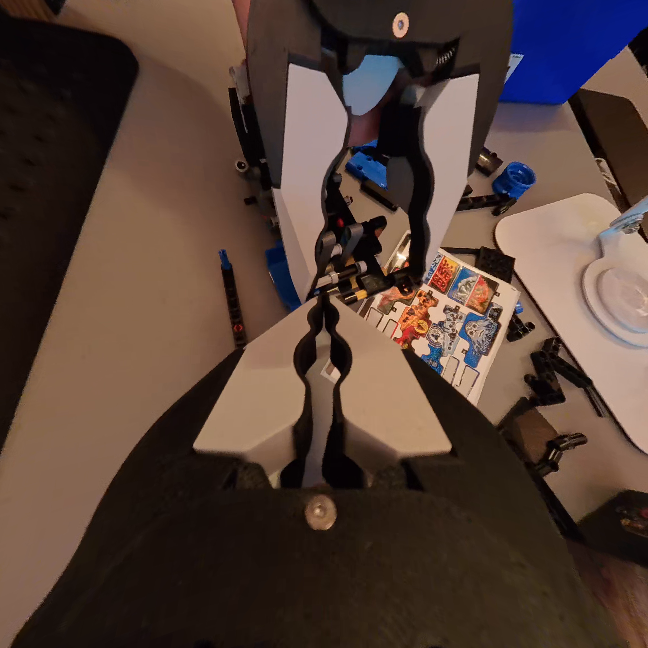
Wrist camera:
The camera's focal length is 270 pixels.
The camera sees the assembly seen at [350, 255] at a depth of 17.7 centimetres.
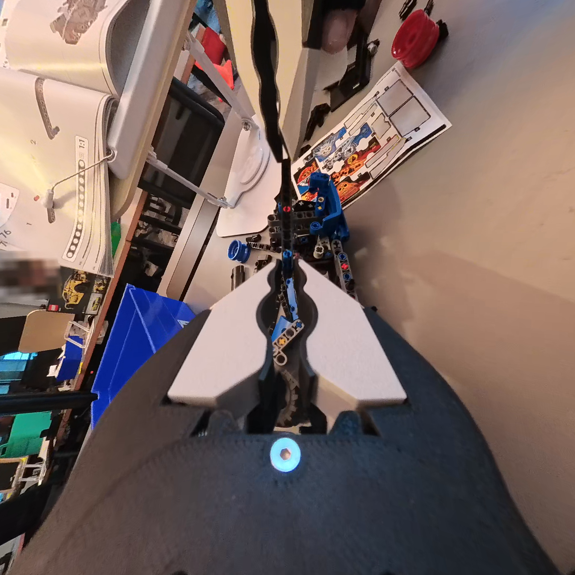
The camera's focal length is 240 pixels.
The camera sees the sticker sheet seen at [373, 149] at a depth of 23.2 centimetres.
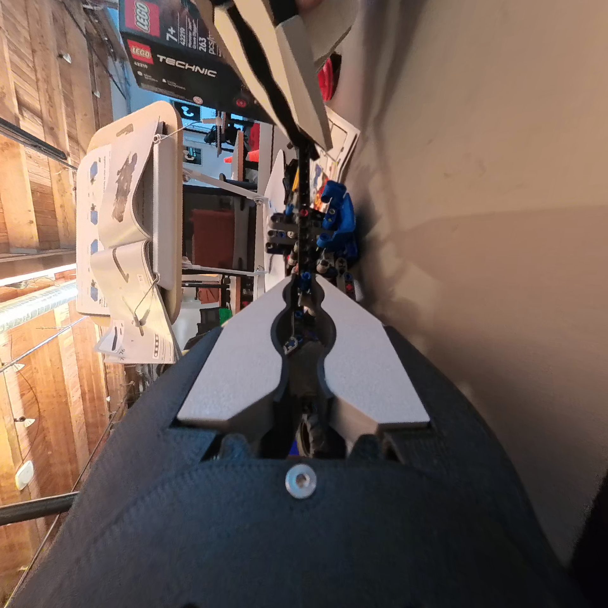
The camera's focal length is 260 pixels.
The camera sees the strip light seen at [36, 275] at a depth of 268.7 centimetres.
